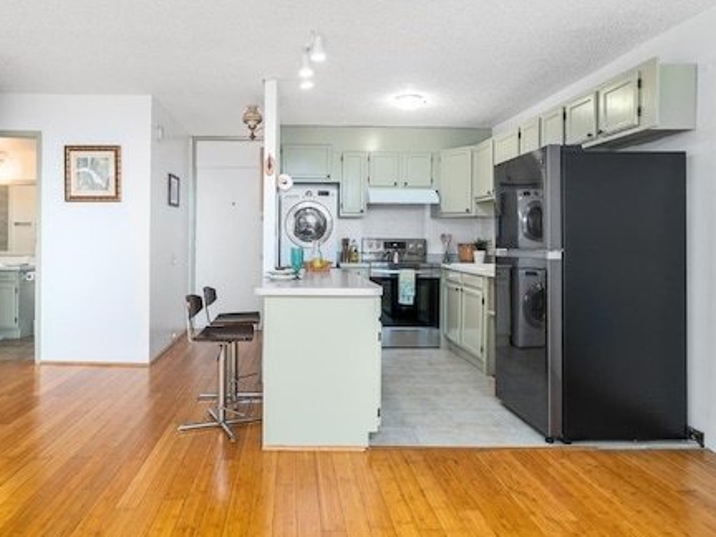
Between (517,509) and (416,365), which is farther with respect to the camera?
(416,365)

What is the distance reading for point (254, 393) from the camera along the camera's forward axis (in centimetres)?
355

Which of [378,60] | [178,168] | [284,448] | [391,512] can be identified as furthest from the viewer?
[178,168]

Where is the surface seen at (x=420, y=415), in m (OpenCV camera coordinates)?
(0.39, 0.97, 3.39)

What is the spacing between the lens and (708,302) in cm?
299

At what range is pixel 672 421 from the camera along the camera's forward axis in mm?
3119

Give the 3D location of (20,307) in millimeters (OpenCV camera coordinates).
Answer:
(-3773, 441, 4967)

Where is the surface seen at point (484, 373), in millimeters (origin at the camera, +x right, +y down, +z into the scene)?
(1058, 894, 4432)

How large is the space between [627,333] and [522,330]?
1.80ft

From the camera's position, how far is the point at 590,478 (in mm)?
2641

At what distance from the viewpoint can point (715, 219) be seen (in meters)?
2.93

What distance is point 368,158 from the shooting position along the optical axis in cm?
542

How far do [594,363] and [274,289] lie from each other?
190 centimetres

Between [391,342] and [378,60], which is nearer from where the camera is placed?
[378,60]

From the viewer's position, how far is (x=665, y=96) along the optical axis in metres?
2.92

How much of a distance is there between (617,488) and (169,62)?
3.67 meters

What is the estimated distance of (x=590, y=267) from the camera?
3000mm

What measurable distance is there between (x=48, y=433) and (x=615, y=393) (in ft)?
10.9

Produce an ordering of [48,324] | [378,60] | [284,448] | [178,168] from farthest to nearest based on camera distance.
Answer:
[178,168] → [48,324] → [378,60] → [284,448]

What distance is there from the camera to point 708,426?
3039 mm

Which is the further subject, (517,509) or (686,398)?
(686,398)

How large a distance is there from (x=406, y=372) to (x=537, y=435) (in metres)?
1.41

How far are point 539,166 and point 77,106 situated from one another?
12.6 ft
